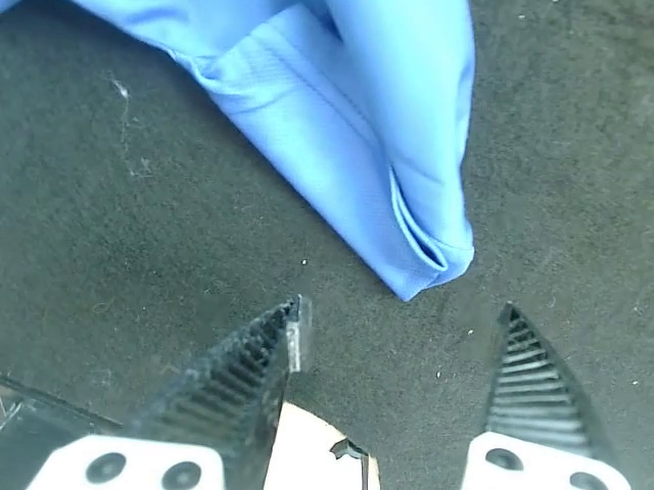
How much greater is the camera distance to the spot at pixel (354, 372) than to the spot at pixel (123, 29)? 0.061 meters
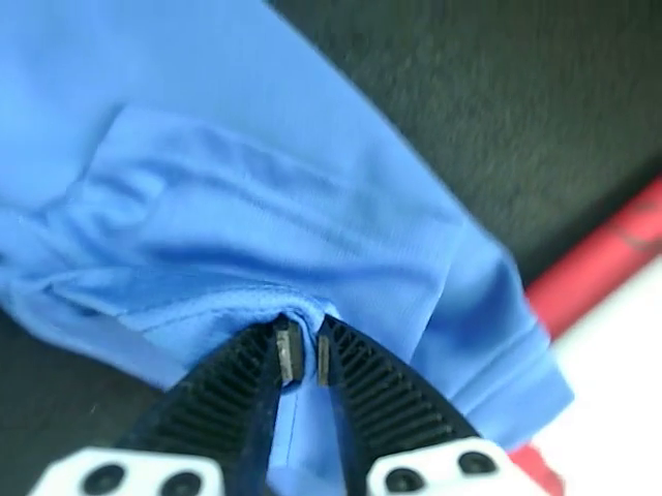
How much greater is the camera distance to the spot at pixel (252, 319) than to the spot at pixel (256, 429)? 0.036 meters
